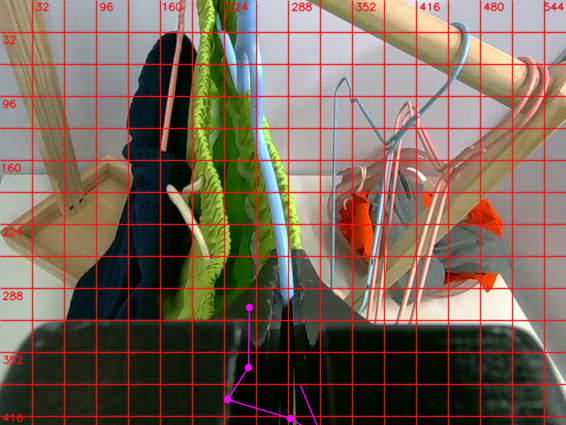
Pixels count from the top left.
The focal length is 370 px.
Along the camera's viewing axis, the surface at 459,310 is 81 cm out.
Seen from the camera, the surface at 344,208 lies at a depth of 82 cm.
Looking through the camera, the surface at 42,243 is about 65 cm away.
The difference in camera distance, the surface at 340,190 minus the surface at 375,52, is 13 cm.
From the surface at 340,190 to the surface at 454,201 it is 52 cm.
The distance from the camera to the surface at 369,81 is 75 cm.
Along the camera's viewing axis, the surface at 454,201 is 30 cm out.
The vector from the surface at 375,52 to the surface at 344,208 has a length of 33 cm.
